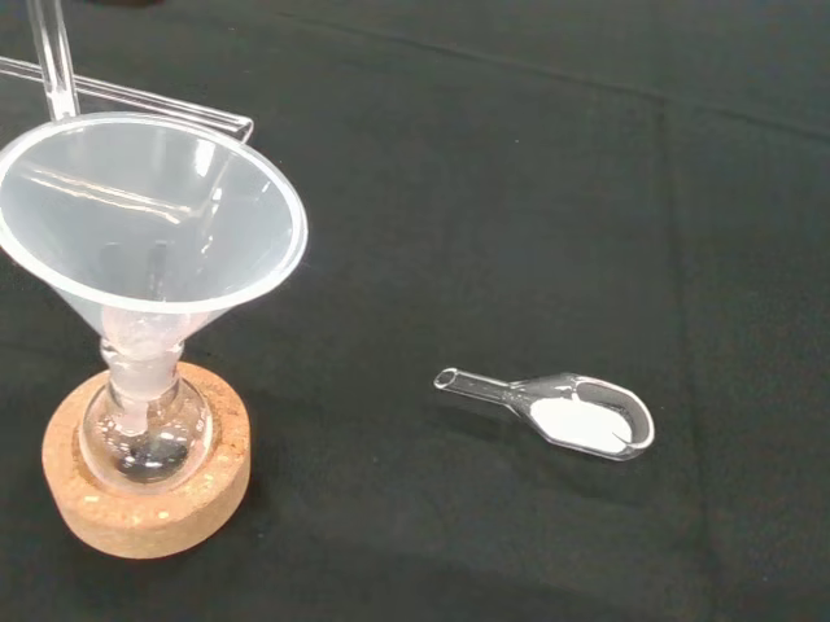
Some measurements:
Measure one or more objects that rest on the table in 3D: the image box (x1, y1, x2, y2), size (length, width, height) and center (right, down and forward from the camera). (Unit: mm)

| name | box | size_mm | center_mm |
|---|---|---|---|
| glass weighing scoop | [434, 368, 655, 461] | [104, 29, 22] | [62, 48, 382] |

